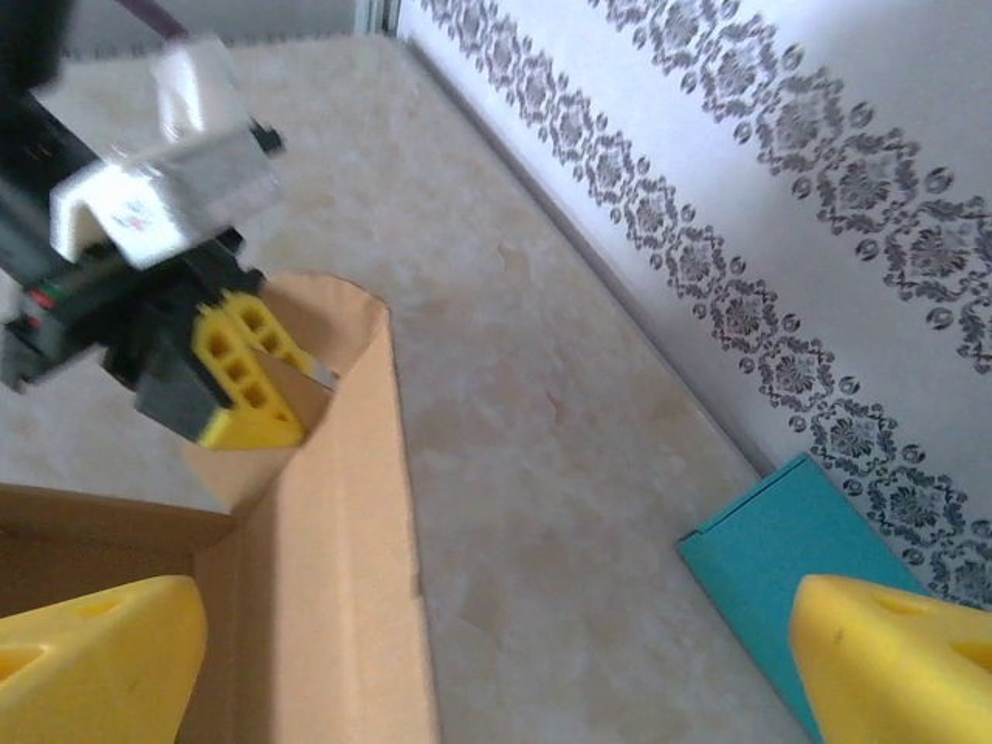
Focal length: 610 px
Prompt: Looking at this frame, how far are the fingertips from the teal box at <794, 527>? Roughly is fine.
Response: Around 41 centimeters

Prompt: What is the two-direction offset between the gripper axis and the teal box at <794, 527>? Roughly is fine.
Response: 21 centimeters right; 21 centimeters down

